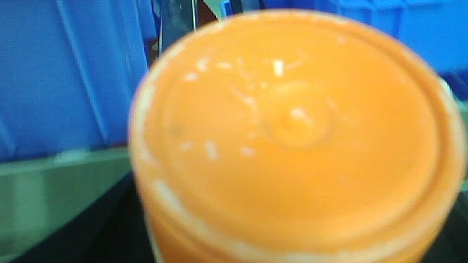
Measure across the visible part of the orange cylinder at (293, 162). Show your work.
Real size ~ 5.4 cm
Edges: (132, 162), (466, 162)
Size in the image = 466 - 132 = 334 px
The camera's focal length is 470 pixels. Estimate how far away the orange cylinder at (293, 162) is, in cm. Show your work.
Depth = focal length * real size / size in the image = 470 * 5.4 / 334 = 7.6 cm
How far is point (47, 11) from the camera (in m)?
0.289
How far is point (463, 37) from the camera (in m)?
0.419
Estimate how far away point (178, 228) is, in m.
0.070
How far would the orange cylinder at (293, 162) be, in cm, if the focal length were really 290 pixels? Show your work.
Depth = focal length * real size / size in the image = 290 * 5.4 / 334 = 4.7 cm
